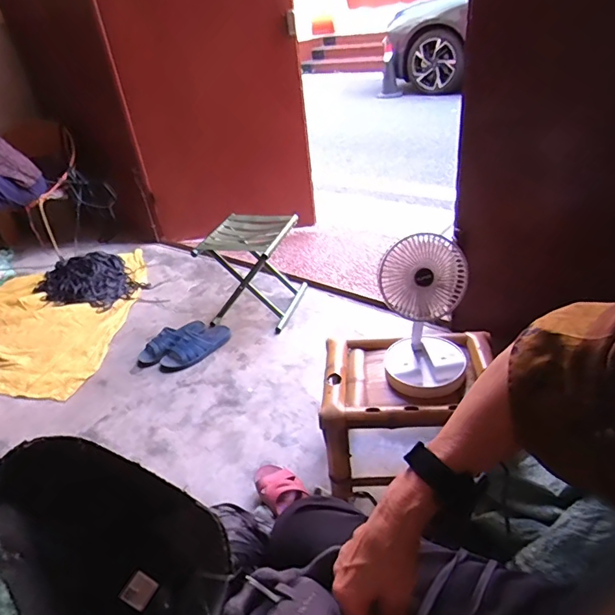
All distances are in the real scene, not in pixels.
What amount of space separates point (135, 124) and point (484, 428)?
6.967 ft

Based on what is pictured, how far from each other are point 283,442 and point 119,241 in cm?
161.2

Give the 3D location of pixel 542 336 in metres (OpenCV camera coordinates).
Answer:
(0.180, 0.022, 0.360)

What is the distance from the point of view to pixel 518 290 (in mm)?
1717

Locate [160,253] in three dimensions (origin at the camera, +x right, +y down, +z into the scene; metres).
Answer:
(-0.707, -0.261, 2.252)

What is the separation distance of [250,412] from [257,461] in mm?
158

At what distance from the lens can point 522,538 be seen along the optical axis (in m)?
0.796

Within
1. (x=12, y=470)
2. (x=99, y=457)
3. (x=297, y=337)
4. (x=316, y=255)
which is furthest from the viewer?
(x=316, y=255)

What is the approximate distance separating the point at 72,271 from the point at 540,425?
2.015 m

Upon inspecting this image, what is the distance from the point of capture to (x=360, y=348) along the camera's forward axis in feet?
3.475

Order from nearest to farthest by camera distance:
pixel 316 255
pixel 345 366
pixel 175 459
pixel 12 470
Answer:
pixel 12 470, pixel 345 366, pixel 175 459, pixel 316 255

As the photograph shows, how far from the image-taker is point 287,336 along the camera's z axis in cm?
154.7

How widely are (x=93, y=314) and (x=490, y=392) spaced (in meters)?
1.752

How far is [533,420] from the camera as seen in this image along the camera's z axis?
1.156ft

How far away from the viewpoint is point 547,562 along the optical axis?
28.45 inches

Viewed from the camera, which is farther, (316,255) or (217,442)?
(316,255)

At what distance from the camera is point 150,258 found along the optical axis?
2220 millimetres

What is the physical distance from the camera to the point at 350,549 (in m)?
0.401

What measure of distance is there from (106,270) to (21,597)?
5.916ft

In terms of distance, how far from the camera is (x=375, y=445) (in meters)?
1.132

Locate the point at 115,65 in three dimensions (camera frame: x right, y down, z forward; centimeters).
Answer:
(-79.8, -100.3, 194.1)

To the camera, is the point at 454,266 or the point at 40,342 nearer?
the point at 454,266

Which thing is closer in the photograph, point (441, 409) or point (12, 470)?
point (12, 470)
